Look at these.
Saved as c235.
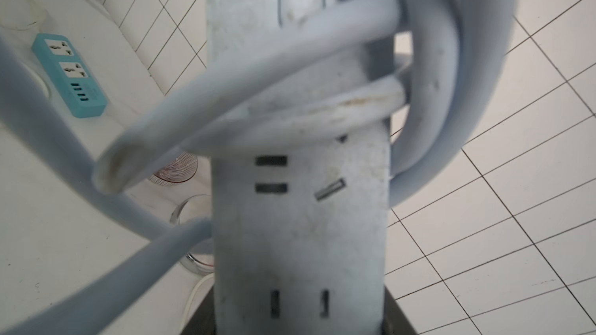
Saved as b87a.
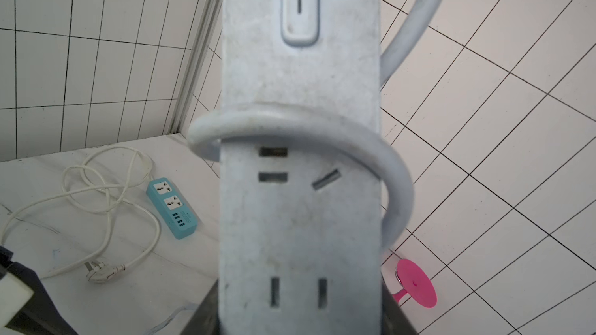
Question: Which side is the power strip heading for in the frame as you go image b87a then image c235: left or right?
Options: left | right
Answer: left

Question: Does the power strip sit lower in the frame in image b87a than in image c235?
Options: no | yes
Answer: yes

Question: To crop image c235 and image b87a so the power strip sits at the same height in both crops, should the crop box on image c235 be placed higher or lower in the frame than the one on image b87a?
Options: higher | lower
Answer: higher

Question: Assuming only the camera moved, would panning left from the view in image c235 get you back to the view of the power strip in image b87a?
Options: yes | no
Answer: yes

